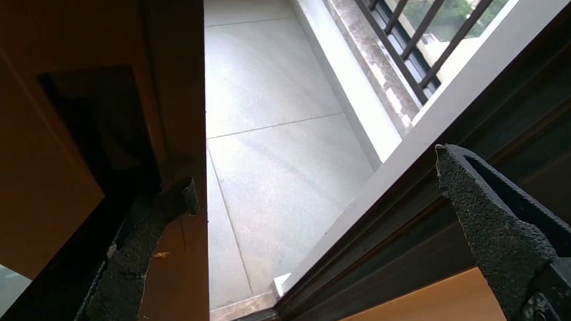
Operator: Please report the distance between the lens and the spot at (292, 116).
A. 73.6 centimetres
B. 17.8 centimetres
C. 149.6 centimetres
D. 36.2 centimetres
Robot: C
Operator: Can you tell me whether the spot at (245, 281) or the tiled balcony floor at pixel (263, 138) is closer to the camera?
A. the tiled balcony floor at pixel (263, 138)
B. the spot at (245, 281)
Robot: B
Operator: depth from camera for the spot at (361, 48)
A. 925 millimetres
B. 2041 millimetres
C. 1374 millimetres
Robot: C
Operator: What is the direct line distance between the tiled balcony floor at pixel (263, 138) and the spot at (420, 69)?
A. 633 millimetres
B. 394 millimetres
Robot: A
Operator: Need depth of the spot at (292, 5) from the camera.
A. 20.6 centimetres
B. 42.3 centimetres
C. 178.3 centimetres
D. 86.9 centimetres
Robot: C
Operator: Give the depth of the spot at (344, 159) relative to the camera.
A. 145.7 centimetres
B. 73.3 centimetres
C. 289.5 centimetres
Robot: A
